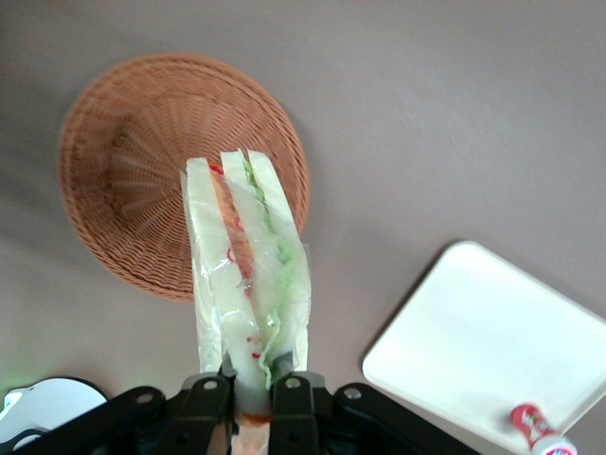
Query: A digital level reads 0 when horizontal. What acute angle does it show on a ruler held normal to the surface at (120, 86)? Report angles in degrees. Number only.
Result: 33
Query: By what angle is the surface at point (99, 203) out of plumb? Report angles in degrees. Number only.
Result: 30
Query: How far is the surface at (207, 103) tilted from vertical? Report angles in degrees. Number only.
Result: 86
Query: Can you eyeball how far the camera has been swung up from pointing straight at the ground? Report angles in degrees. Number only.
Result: 18
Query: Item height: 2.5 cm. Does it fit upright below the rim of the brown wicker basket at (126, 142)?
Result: yes
